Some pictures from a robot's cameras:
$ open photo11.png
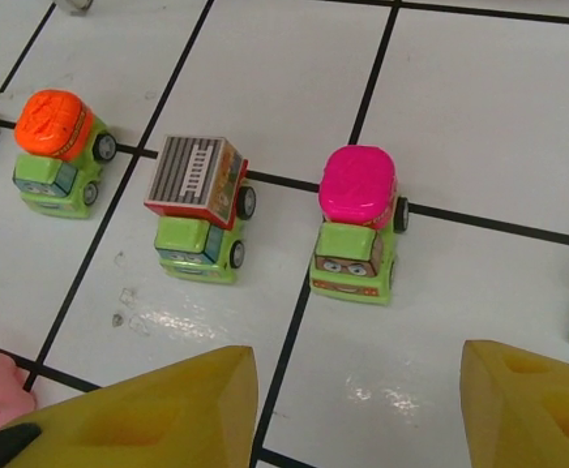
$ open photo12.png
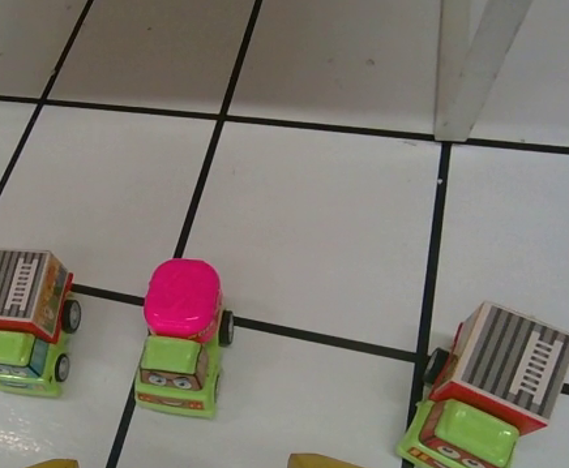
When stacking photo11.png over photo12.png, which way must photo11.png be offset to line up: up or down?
down
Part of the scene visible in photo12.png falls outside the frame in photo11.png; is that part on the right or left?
right
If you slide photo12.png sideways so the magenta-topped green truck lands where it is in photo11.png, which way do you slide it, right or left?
right
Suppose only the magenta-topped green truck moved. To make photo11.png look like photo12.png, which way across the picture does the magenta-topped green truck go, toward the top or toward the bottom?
toward the bottom
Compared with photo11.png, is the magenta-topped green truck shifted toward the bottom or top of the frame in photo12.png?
bottom
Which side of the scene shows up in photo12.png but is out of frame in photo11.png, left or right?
right
